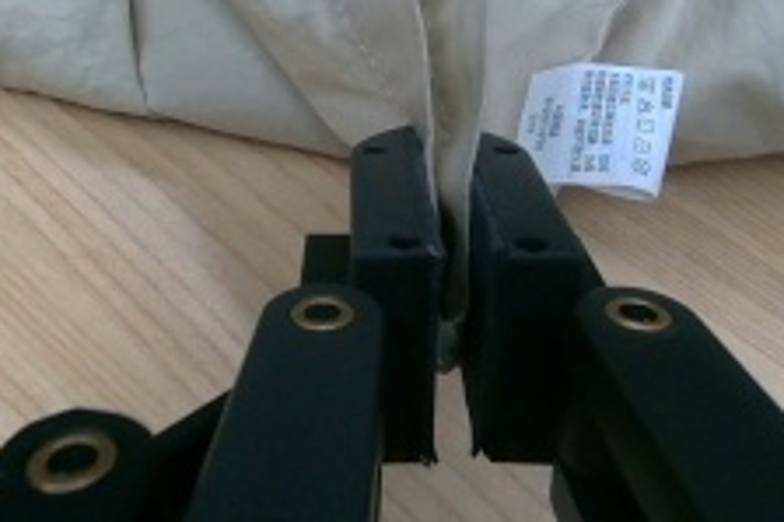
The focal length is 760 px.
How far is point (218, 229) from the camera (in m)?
0.168
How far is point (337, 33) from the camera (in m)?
0.127
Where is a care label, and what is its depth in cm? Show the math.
Location: (600, 127)
Edges: (589, 189), (606, 64)
Span in pixels = sqrt((606 - 589)^2 + (189 - 64)^2) = 126 px
Real span ≈ 2.4 cm
Depth = focal length * real span / span in pixels = 760 * 2.4 / 126 = 14.5 cm
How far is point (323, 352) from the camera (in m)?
0.069
